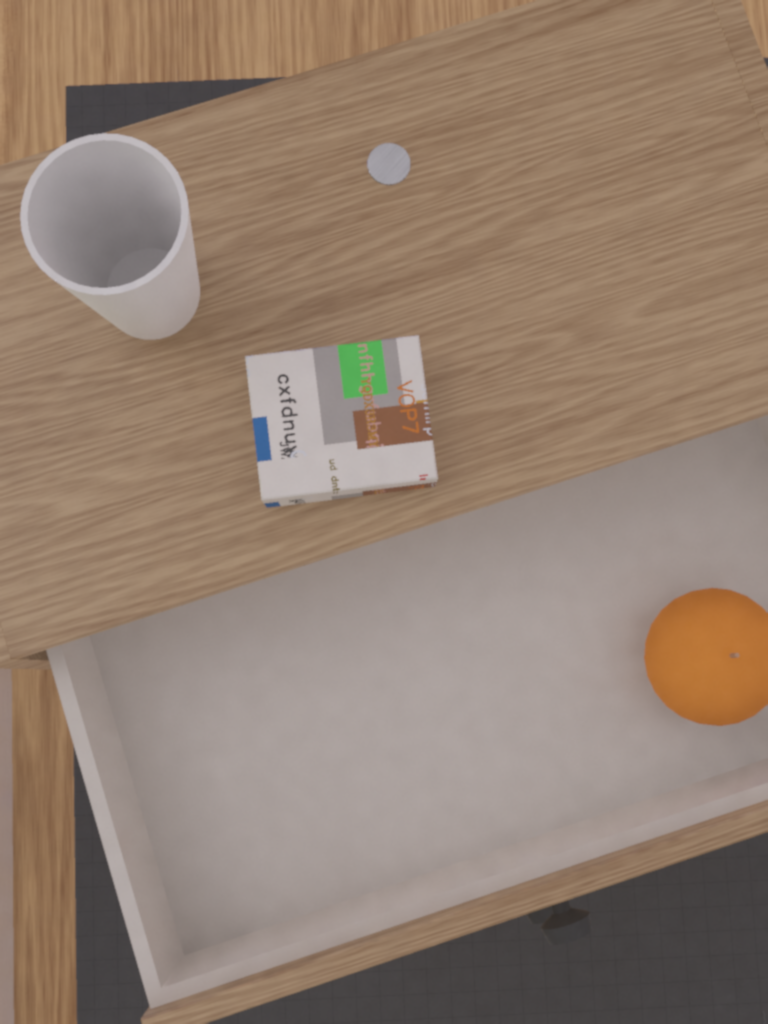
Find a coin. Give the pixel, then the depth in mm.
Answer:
[388, 164], 658 mm

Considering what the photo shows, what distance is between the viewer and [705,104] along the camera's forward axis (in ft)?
2.18

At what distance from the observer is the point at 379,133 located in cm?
66.2

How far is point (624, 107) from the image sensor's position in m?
0.66

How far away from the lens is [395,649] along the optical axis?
2.416 feet

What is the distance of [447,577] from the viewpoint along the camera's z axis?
2.434 feet

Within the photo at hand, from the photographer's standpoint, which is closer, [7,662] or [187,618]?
[7,662]

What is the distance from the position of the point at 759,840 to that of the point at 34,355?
853 mm

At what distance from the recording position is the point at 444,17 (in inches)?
77.93

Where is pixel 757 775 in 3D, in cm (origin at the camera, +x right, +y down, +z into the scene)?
(20.4, 14.4, 68.4)

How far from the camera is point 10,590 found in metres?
0.63

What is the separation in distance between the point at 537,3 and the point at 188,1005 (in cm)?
55.1

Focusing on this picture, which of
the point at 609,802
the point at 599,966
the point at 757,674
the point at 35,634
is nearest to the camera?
the point at 35,634

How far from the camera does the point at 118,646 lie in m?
0.74

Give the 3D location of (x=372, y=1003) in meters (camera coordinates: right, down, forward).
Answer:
(-0.011, 0.457, 1.161)

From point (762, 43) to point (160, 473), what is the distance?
66.07 inches

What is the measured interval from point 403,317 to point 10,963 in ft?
4.77

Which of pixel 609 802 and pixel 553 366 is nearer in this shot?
pixel 553 366
